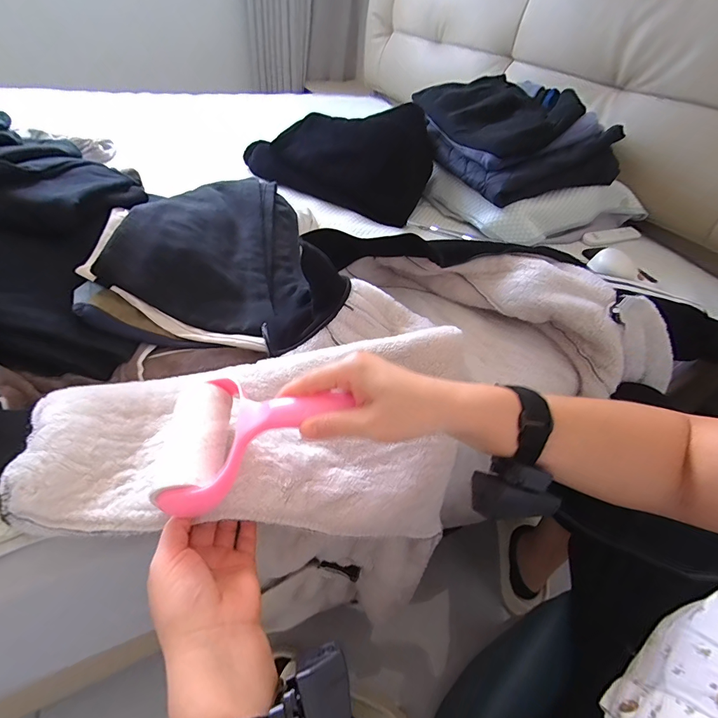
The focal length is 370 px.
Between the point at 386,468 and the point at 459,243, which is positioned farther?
the point at 459,243

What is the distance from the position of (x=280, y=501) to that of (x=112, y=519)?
5.41 inches

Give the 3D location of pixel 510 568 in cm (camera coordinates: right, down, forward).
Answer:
(31.0, 42.8, 75.8)

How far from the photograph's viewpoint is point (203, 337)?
1.635 feet

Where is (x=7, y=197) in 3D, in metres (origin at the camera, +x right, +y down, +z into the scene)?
(-0.410, -0.188, 0.433)

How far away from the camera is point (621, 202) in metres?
0.834

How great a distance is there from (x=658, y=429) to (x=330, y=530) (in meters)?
0.284

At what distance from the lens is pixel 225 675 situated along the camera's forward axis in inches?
8.88

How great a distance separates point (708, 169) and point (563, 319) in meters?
0.572

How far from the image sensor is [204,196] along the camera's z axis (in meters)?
0.704

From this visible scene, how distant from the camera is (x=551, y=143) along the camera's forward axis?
29.65 inches

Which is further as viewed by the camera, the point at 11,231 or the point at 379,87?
the point at 379,87

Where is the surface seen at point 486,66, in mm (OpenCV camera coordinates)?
(402, -924, 1170)

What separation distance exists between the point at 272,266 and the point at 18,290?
0.347 m

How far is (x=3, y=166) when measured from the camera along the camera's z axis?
0.449 metres

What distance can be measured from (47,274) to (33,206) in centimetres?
8.7

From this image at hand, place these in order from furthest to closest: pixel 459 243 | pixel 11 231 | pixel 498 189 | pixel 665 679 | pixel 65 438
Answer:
pixel 498 189
pixel 459 243
pixel 11 231
pixel 65 438
pixel 665 679

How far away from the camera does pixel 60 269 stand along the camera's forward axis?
442mm

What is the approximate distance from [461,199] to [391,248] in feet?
1.529

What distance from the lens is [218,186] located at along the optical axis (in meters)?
0.735

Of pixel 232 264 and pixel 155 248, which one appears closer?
pixel 155 248

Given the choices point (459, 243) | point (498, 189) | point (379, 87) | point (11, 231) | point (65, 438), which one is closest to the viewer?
point (65, 438)

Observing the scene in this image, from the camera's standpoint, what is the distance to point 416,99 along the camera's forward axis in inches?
42.08
